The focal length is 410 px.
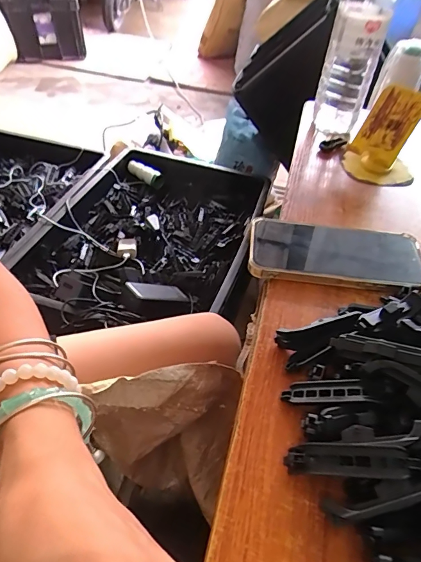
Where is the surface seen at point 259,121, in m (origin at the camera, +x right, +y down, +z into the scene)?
(0.118, -0.377, 0.997)

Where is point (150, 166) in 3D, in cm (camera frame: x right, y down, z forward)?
(-16.0, -30.5, 112.2)

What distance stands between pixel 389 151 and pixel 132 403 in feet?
1.398

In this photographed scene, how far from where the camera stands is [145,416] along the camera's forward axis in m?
0.336

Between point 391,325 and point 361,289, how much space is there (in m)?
0.074

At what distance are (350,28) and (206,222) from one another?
529 mm

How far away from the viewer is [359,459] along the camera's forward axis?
0.775 feet

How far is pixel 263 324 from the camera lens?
343 millimetres

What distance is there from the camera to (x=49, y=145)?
1.165 m

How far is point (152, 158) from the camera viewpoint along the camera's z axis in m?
1.130

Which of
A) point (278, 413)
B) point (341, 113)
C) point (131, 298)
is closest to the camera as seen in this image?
point (278, 413)

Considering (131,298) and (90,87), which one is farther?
(90,87)

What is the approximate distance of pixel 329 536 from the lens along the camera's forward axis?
22.9cm

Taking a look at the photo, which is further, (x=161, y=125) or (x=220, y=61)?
(x=220, y=61)

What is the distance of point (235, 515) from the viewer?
233mm

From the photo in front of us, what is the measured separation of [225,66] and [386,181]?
2.390 metres

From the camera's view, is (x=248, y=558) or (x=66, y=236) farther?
(x=66, y=236)

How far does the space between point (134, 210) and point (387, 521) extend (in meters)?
0.924

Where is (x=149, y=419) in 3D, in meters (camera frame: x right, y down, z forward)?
(-0.051, 0.117, 0.340)

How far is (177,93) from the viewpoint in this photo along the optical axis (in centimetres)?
232.8

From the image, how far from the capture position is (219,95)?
7.807 feet

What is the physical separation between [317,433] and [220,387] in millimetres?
118

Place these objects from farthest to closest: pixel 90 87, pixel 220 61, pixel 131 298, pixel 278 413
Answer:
1. pixel 220 61
2. pixel 90 87
3. pixel 131 298
4. pixel 278 413
